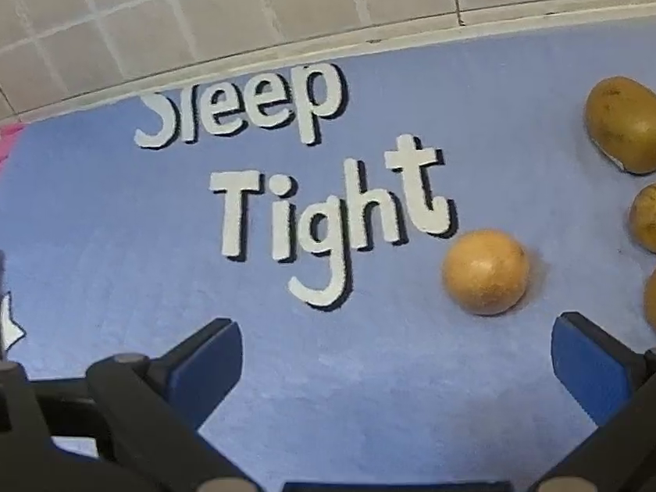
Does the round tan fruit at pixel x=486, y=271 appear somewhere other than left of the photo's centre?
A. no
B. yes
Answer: B
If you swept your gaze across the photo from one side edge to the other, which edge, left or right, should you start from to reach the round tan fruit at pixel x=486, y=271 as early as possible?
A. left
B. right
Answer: B
